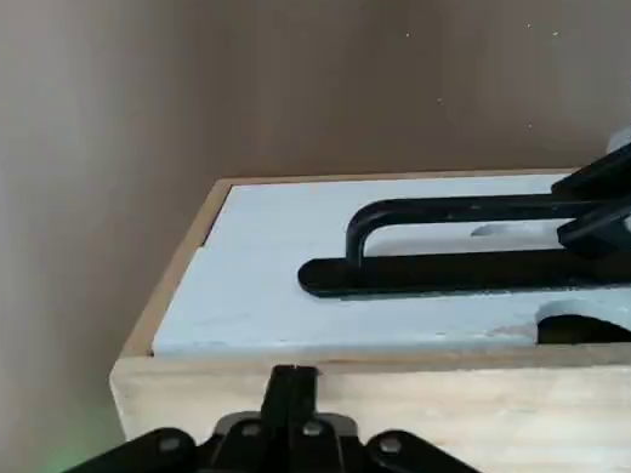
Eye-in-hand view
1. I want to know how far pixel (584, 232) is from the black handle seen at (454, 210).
5.1 cm.
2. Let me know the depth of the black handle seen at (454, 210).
17.8 cm.
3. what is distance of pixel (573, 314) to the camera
18.0 cm.
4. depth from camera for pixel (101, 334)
40.7 cm.
